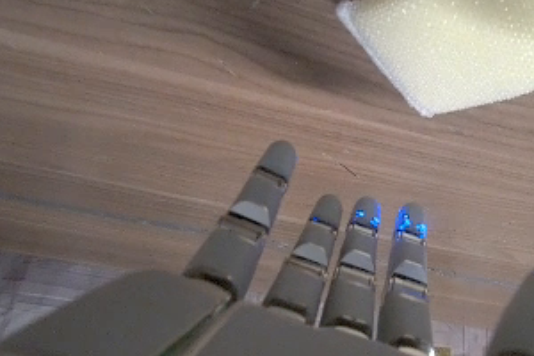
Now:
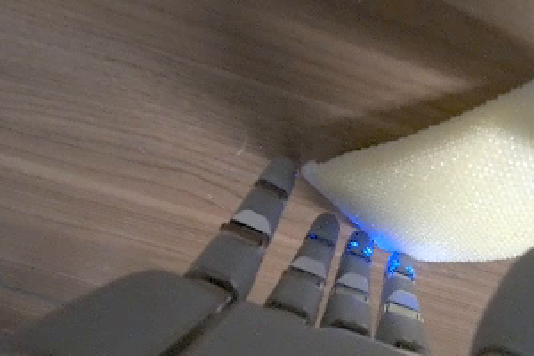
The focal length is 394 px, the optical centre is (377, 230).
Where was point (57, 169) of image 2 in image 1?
[51, 41]
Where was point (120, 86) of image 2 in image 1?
out of view
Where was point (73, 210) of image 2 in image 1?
[69, 92]
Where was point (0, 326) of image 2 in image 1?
out of view
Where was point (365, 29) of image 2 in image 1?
out of view
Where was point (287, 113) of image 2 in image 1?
out of view
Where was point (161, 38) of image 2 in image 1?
out of view
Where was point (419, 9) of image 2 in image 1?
out of view
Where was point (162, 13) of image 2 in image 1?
out of view
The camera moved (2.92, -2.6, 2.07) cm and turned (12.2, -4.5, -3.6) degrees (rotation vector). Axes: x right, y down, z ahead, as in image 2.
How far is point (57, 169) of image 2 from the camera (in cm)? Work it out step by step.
Same point in image 1: (51, 41)
Lens distortion: small, but non-square pixels can throw off triangulation
Depth: about 23.8 cm
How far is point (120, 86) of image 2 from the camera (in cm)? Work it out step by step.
Same point in image 1: out of view, so can't triangulate
Depth: about 17.6 cm
